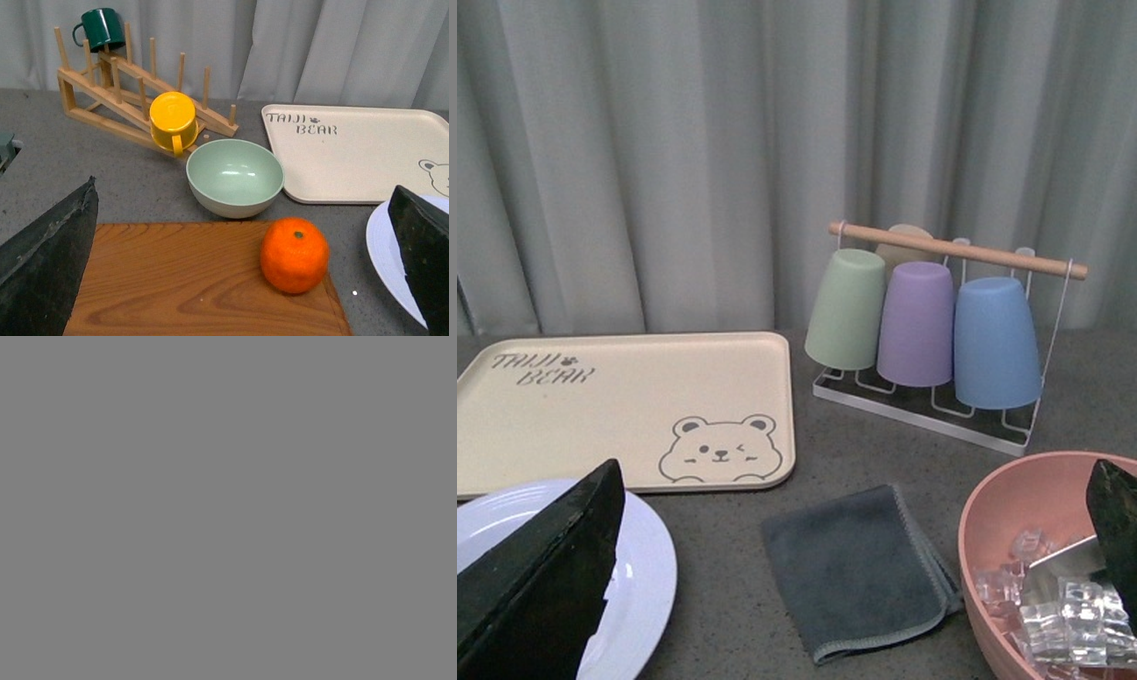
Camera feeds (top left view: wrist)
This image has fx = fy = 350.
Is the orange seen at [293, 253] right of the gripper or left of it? Right.
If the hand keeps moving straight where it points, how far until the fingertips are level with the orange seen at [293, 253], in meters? 0.164 meters.
